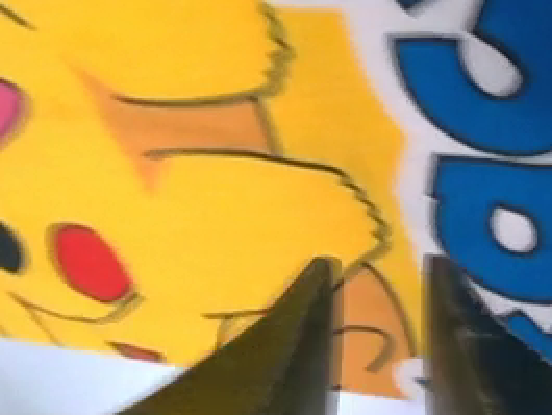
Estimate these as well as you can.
Input: I want the one farther from the camera, point (98, 71) or point (486, 126).
(1) point (98, 71)
(2) point (486, 126)
Output: 1
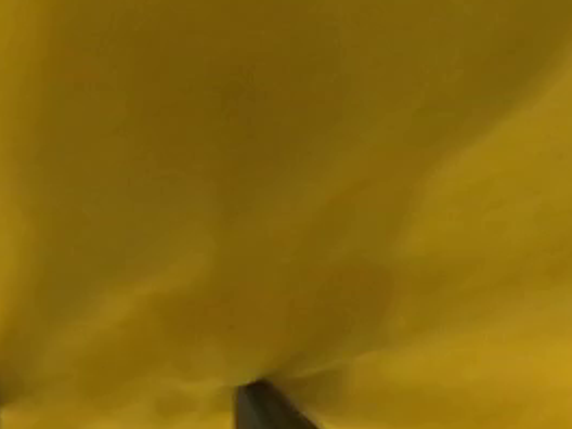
Input: I want the one farther from the camera, point (40, 219) or point (258, 384).
(1) point (40, 219)
(2) point (258, 384)
Output: 2
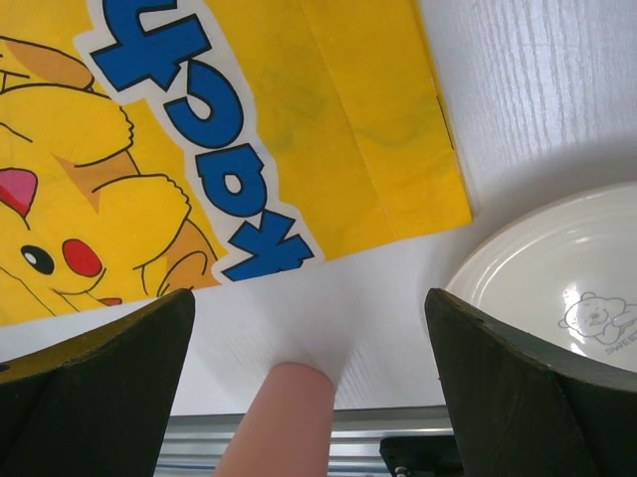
Input: I want the one farther from the camera, point (525, 243) or point (285, 362).
(1) point (525, 243)
(2) point (285, 362)
Output: 2
